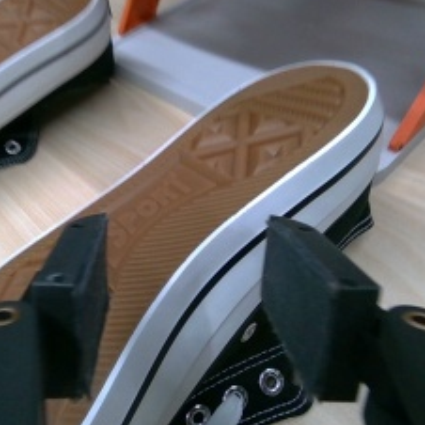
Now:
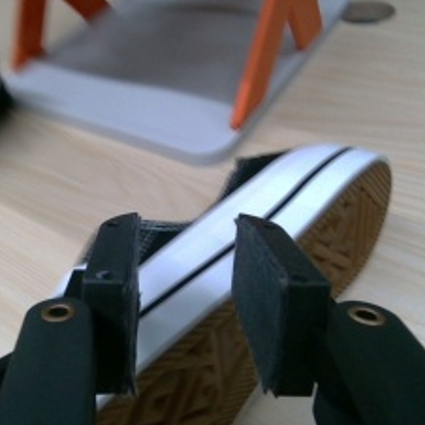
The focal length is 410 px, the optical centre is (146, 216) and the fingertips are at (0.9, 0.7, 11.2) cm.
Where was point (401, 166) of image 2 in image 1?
out of view
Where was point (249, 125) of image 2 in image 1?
[409, 147]
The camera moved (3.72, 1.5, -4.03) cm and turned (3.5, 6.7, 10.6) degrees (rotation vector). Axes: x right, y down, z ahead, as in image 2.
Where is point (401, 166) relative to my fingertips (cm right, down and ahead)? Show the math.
Same point in image 1: out of view, so can't triangulate
Estimated depth ≈ 24.0 cm
Right of the camera ≈ 15.1 cm
Down from the camera ≈ -2.9 cm
Offset = (right, down, depth) − fingertips = (15.1, -2.9, 24.0) − (0.9, 0.7, 11.2) = (14.2, -3.6, 12.8) cm
If I closed now, would that point be between the fingertips? no
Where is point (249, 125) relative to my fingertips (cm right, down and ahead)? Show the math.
Same point in image 1: (409, 147)
Lens distortion: small
Without the rotation = (409, 147) rotated by (-3.5, -6.7, -10.6) degrees = (330, 136)
Shift in x = 330 − 249 = 81 px
Pixels from centre = 330 − 146 = 184 px
Depth = (focal length × move right − pixels from centre × move ahead) / shift = (410 × 3.72 − 184 × (-4.03)) / 81 = (1525.2 − (-741.52)) / 81 = 2266.72 / 81 = 28.0 cm
Right of the camera = (x − centre x) × depth / focal length = (249 − 146) × 28.0 / 410 = 7.0 cm
Down from the camera = (y − centre y) × depth / focal length = (125 − 216) × 28.0 / 410 = -6.2 cm
Offset = (right, down, depth) − fingertips = (7.0, -6.2, 28.0) − (0.9, 0.7, 11.2) = (6.1, -6.9, 16.8) cm
If I closed now, would that point be between the fingertips? no
